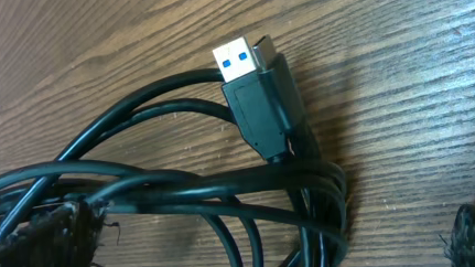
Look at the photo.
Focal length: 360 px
Estimate the camera's range to the black-and-silver plug. Answer: roughly 105 mm
How long is the black-and-silver plug in reality? Answer: roughly 37 mm
Would you mind estimating how wide the black-and-silver plug is? Answer: roughly 21 mm
